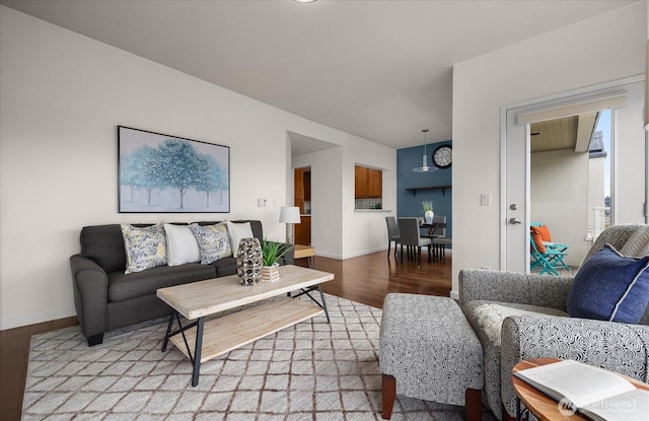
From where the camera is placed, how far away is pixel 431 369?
1.21 meters

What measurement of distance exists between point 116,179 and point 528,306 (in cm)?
360

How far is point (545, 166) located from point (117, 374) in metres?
3.77

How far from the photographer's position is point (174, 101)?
10.4 feet

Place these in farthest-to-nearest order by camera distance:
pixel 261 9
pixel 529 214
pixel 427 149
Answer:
pixel 427 149 → pixel 529 214 → pixel 261 9

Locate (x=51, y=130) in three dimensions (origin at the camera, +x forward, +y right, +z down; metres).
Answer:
(2.38, -2.44, -0.71)

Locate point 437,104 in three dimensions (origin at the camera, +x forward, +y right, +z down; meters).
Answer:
(4.15, 1.76, -1.64)

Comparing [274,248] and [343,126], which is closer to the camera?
[274,248]

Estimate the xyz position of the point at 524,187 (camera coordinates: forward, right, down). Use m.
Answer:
(2.62, 1.97, -0.23)

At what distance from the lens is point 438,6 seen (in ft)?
7.06

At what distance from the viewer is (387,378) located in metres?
1.26

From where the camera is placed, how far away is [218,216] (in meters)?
3.52

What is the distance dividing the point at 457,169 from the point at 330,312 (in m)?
2.11

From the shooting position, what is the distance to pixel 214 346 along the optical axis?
1.65 meters

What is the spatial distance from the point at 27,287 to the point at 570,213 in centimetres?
484

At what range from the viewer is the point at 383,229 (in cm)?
682

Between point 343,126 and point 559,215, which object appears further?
point 343,126

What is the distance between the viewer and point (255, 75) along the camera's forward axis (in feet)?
10.7

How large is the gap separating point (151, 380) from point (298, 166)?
5.46 meters

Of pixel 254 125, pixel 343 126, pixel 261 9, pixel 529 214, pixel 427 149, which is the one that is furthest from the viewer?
pixel 427 149

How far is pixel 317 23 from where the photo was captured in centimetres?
236

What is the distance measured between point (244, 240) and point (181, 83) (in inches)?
93.8

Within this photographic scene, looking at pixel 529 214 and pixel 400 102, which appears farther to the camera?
pixel 400 102
